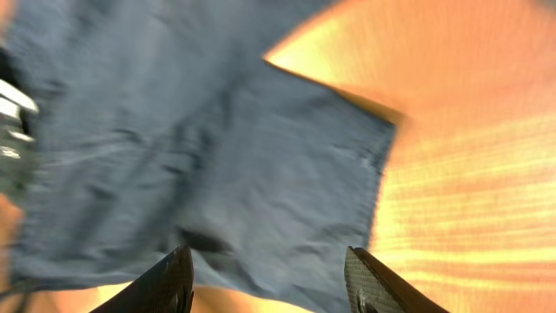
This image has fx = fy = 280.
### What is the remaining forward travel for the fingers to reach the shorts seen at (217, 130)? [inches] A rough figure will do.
10 in.

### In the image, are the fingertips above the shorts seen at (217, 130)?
No.

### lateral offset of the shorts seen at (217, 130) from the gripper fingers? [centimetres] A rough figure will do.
Estimate: 7 cm left.

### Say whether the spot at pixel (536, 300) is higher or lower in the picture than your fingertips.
The spot at pixel (536, 300) is lower in the picture.

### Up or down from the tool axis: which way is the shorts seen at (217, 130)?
Move the gripper down.

